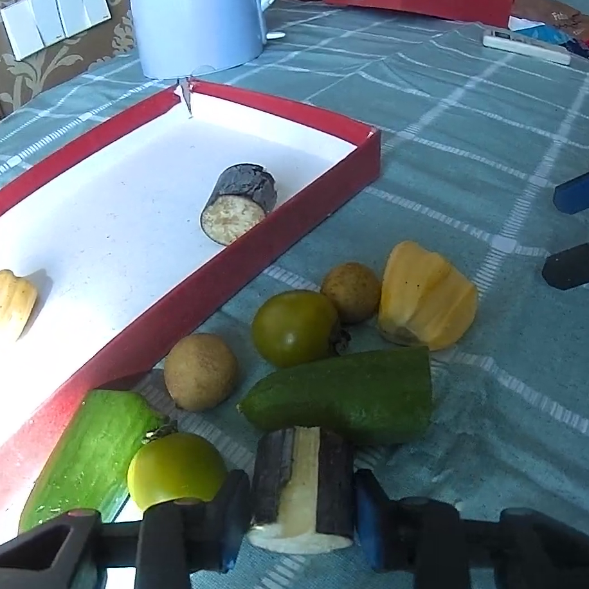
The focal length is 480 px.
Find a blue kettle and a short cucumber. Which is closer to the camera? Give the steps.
Blue kettle: at (198, 20), depth ≈ 41.0 cm
Short cucumber: at (373, 398), depth ≈ 16.0 cm
Depths: 16.0 < 41.0
Closer: short cucumber
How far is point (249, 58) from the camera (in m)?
0.468
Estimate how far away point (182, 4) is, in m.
0.393
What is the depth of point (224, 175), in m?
0.239
